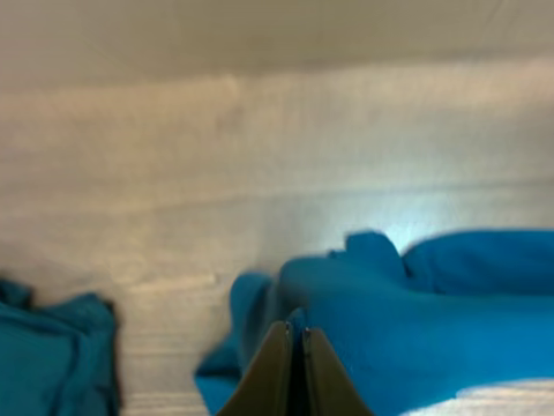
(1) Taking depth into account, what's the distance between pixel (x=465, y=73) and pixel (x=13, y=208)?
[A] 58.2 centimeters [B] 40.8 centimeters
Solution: A
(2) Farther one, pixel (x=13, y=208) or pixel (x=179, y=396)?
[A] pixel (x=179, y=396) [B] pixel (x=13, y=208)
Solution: B
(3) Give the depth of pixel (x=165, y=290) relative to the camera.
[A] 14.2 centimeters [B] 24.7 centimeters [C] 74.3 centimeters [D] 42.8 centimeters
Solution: D
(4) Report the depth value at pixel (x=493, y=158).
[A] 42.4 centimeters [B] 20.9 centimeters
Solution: A
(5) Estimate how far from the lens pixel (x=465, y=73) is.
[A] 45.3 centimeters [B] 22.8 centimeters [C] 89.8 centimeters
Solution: A
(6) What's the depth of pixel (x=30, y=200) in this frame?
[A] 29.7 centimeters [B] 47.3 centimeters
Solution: B
